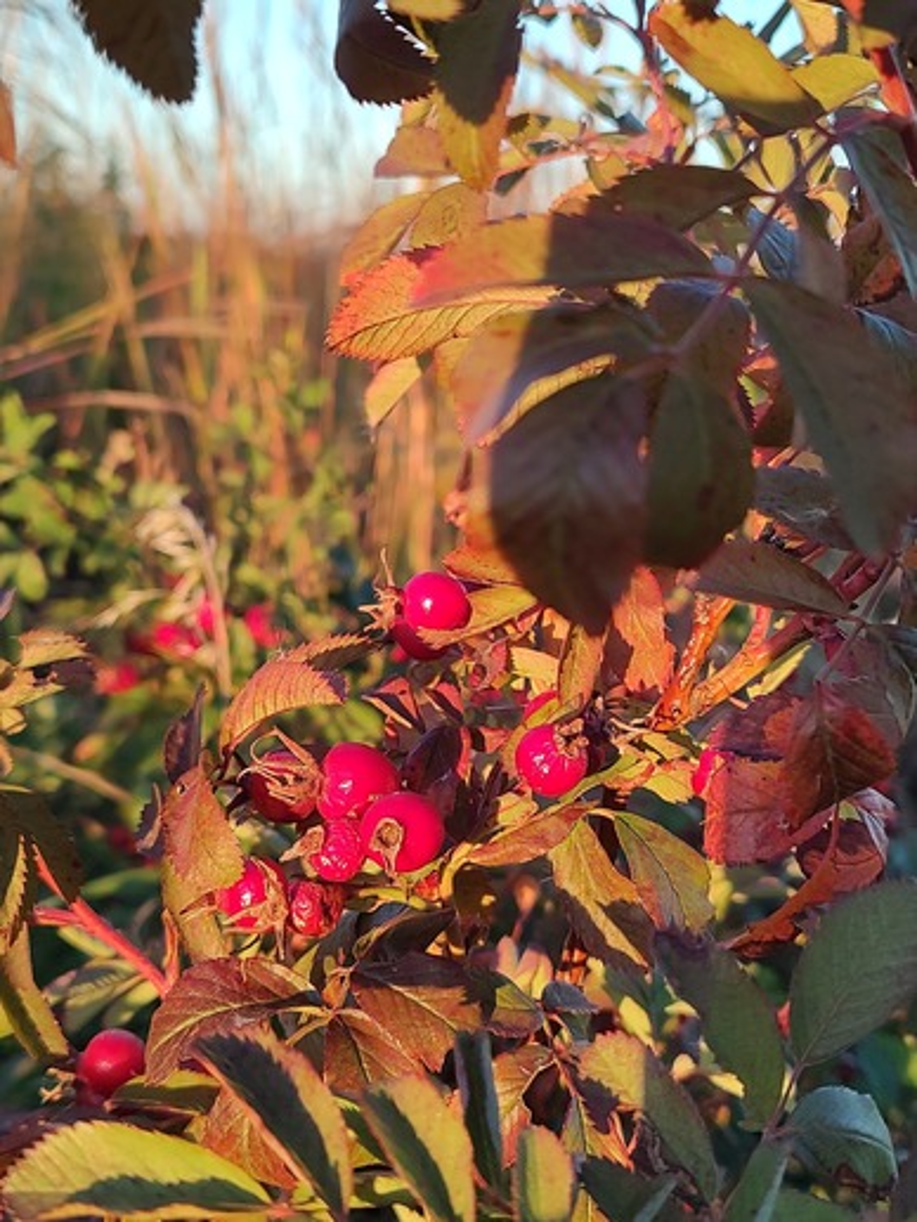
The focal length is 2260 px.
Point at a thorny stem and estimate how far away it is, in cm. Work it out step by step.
Location: (95, 930)
Opposite edges: (38, 875), (166, 986)
Span in pixels = √((166 − 38)² + (986 − 875)²) = 169 px
True span ≈ 2.6 cm
Depth = focal length × true span / span in pixels = 2260 × 2.6 / 169 = 34.8 cm
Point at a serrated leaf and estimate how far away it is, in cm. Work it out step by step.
Location: (556, 256)
Opposite edges: (421, 270), (693, 244)
Span in pixels = √((693 − 421)² + (270 − 244)²) = 273 px
True span ≈ 3.1 cm
Depth = focal length × true span / span in pixels = 2260 × 3.1 / 273 = 25.7 cm
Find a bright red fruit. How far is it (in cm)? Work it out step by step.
Location: (402, 833)
Opposite edges: (360, 828), (445, 835)
Span in pixels = √((445 − 360)² + (835 − 828)²) = 85 px
True span ≈ 1.2 cm
Depth = focal length × true span / span in pixels = 2260 × 1.2 / 85 = 31.9 cm
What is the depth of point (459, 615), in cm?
32.4
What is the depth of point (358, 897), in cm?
33.4
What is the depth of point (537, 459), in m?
0.234
